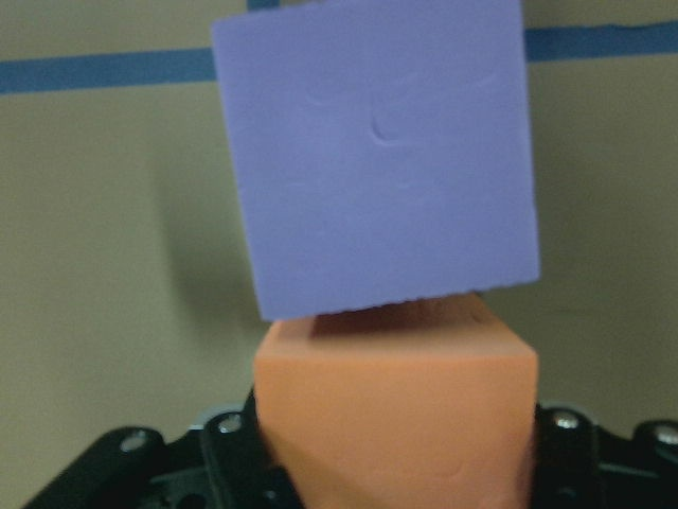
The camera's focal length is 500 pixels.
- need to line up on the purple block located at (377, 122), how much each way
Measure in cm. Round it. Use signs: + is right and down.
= [0, -8]
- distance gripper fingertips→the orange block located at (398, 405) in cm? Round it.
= 6
